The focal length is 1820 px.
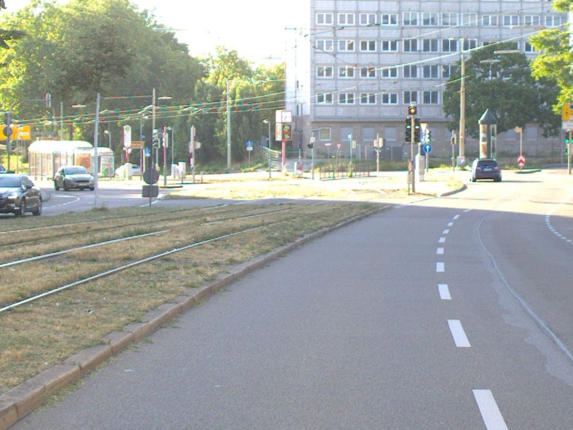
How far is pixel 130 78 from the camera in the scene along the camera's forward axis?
190ft

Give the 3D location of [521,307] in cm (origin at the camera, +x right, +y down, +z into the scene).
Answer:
(266, 103, 2052)

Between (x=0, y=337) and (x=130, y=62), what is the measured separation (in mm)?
43057

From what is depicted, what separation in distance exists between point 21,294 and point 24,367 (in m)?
6.24

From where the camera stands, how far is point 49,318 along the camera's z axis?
631 inches

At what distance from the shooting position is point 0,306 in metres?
16.9

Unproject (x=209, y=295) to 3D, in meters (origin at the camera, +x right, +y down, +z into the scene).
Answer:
(-0.84, 0.87, 19.83)

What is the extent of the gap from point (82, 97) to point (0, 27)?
15.8 meters

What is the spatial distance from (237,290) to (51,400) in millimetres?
10847

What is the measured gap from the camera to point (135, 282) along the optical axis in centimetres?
2108

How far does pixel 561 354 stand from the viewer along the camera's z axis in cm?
1500

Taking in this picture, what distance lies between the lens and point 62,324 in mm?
15493

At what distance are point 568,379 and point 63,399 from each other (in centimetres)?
386

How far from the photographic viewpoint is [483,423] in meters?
10.8

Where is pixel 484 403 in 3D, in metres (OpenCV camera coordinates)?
(1.28, 1.21, 11.73)

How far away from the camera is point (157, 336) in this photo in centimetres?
1579

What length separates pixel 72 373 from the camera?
12.4m
